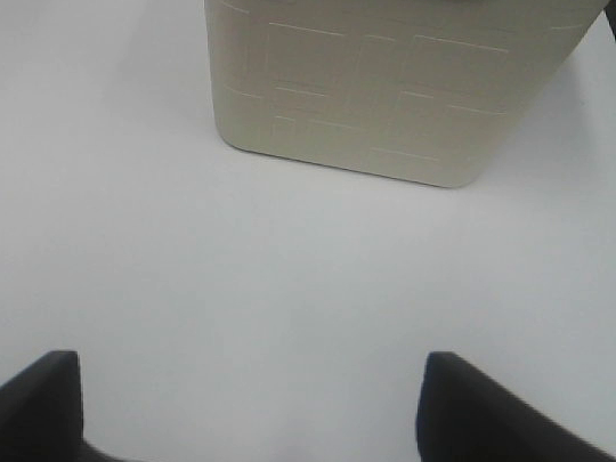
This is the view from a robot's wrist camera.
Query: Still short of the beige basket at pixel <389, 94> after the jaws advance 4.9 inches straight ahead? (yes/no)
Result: yes
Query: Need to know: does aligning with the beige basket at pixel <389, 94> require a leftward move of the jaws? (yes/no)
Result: no
